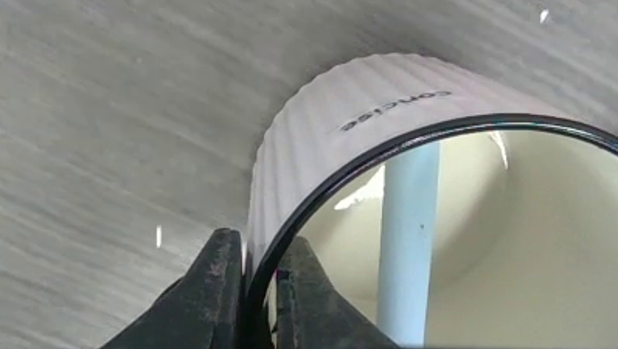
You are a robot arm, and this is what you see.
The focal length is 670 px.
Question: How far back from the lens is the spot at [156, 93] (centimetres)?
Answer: 19.9 centimetres

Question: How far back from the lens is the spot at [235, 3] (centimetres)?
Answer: 19.5 centimetres

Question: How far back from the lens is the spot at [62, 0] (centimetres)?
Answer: 18.7 centimetres

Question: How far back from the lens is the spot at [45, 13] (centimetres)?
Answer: 18.7 centimetres

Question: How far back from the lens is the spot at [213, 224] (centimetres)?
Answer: 21.4 centimetres

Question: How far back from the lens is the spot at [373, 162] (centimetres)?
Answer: 11.3 centimetres

